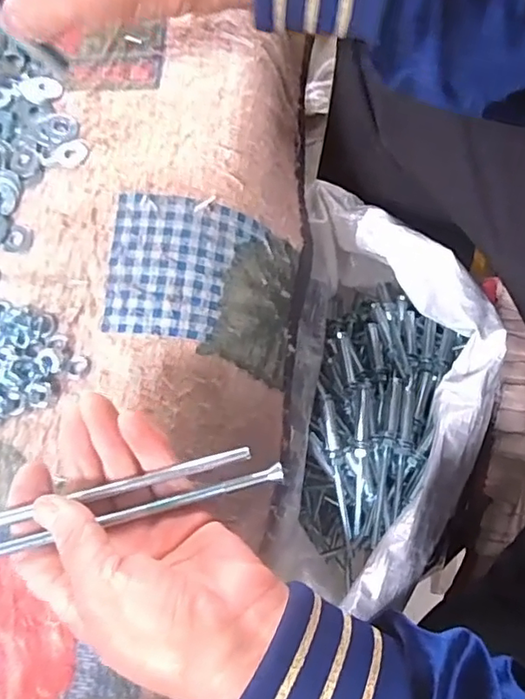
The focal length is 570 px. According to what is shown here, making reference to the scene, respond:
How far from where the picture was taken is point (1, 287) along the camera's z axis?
1.243ft

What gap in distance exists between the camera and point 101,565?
0.234 meters

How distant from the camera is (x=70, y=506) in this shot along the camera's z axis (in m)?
0.263

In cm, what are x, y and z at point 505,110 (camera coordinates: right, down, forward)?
(14.6, -13.8, 34.2)

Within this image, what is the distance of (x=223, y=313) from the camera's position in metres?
0.351

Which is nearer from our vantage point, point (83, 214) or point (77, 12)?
point (77, 12)

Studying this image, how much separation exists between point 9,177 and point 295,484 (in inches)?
10.58

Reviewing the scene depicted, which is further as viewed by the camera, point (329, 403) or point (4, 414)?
point (329, 403)

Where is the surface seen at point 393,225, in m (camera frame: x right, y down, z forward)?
(0.104, -0.092, 0.447)

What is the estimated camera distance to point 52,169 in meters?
0.393

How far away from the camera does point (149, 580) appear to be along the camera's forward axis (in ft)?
0.737

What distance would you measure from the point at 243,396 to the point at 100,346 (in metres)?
0.084

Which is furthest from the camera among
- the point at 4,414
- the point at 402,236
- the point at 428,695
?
the point at 402,236

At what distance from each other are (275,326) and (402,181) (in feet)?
0.557

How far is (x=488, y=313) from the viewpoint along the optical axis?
409 mm

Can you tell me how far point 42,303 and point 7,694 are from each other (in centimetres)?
21.3

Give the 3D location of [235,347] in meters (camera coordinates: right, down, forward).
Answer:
(-0.013, 0.002, 0.351)

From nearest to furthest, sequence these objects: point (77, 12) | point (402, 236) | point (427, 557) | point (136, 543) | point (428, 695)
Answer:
point (428, 695), point (136, 543), point (77, 12), point (427, 557), point (402, 236)

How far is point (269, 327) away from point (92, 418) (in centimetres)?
13.6

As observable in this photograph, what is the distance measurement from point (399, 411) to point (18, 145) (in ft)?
1.047

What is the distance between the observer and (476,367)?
15.98 inches

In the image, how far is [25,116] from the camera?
411 millimetres
